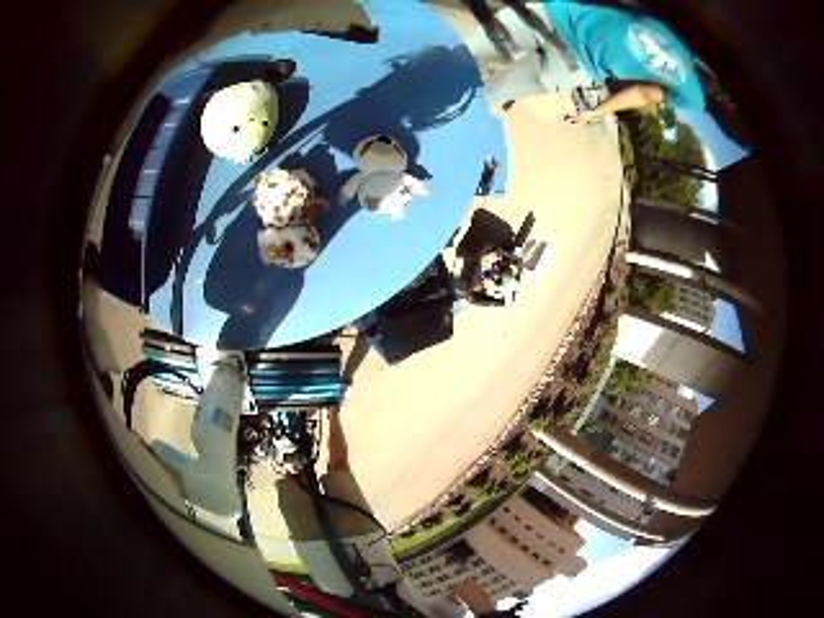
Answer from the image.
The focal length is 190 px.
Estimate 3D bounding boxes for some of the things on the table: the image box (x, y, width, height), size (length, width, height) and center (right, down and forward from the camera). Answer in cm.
1. white plush toy: [340, 134, 90, 85]; [13.8, 11.8, 7.2]; [-5.7, -22.3, 29.3] cm

